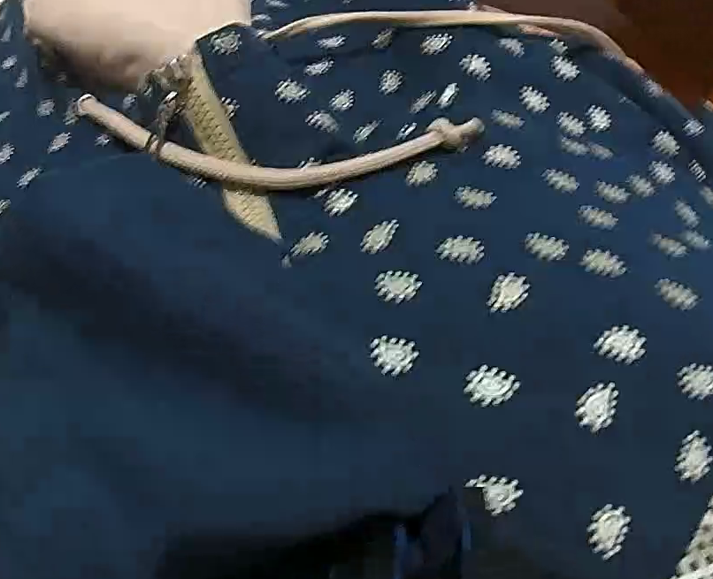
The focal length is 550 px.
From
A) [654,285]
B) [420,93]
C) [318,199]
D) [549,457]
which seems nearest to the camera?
[549,457]

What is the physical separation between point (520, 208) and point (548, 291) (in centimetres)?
3.5

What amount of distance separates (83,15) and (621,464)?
263mm

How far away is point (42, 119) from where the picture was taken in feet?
0.74

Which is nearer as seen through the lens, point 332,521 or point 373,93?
point 332,521

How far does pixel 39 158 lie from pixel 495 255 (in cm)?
20.1

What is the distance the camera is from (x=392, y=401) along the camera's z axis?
127 mm

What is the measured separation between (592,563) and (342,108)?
0.18m

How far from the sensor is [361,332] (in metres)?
0.14

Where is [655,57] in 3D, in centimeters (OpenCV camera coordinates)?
(102.5, -88.8, 162.4)

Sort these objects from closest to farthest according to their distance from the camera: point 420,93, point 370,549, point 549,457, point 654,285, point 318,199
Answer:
point 370,549 < point 549,457 < point 654,285 < point 318,199 < point 420,93

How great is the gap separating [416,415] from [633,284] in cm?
7.3

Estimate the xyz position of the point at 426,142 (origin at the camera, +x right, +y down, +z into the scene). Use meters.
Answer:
(0.023, -0.050, 0.180)

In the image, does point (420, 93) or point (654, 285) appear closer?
point (654, 285)

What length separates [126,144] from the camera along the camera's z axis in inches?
8.23

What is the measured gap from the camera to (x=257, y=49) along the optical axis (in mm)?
197

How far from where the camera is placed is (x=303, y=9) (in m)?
0.25

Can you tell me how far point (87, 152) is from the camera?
0.700 feet

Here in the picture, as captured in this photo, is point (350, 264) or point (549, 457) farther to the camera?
point (350, 264)

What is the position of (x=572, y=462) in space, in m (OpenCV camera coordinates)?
(0.050, 0.040, 0.114)

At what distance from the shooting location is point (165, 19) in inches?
8.29

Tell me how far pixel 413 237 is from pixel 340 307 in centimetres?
3.1

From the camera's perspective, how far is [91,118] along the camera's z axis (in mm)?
219
